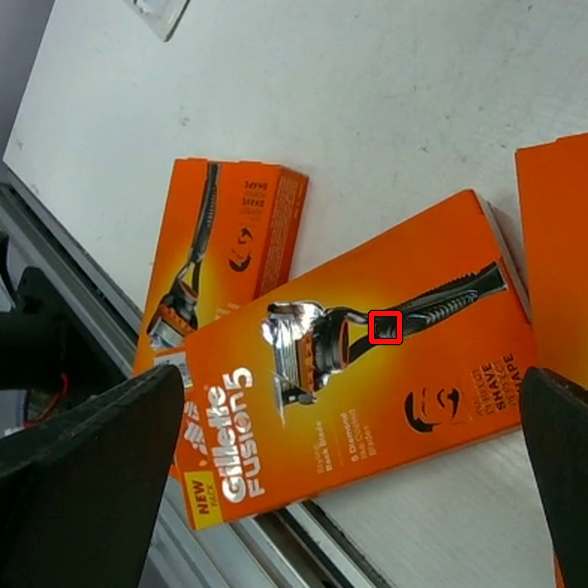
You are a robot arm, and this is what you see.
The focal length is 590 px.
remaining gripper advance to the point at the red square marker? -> 0.077 meters.
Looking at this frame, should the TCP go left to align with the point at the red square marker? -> No.
